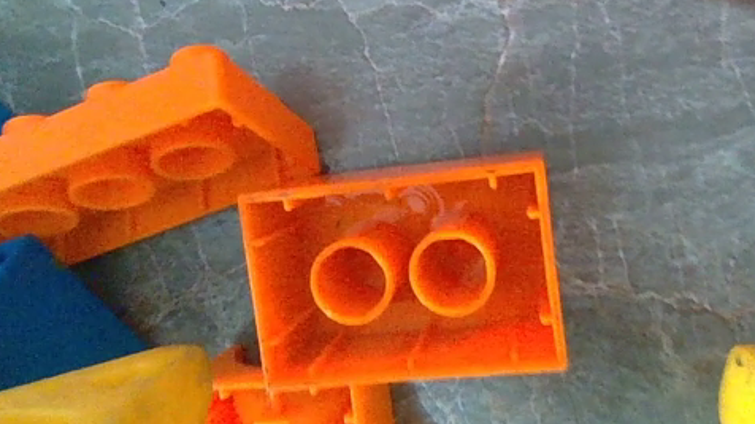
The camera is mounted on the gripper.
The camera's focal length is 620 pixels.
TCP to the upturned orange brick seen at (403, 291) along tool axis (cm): 1
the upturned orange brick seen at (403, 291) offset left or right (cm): 1 left
